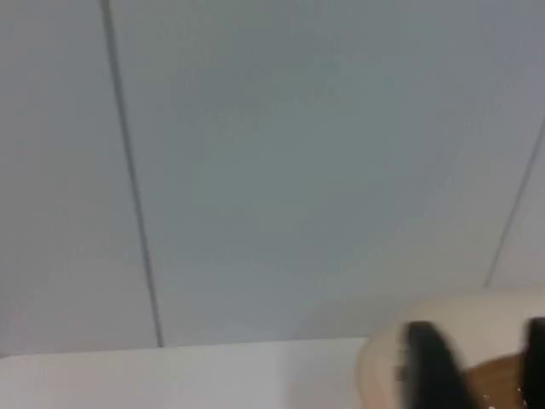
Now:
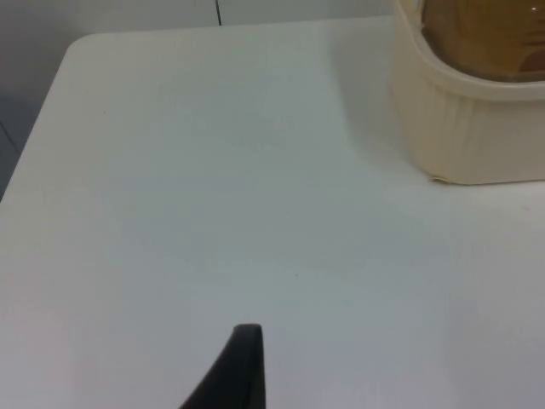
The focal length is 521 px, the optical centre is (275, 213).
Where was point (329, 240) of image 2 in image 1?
out of view
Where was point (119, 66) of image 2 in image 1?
out of view
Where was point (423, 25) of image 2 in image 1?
out of view
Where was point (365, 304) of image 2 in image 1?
out of view
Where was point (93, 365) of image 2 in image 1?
out of view
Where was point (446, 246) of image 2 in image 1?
out of view
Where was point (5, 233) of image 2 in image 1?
out of view
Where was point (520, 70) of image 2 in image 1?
out of view
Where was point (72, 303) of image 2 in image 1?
out of view
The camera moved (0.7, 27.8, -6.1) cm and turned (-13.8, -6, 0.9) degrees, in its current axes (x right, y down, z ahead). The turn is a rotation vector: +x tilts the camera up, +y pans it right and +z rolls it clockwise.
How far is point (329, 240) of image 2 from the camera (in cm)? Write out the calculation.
In image 1: out of view, so can't triangulate
Depth by eye ≈ 48.4 cm
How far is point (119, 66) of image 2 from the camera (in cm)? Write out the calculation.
In image 1: out of view, so can't triangulate
Depth by eye ≈ 69.9 cm
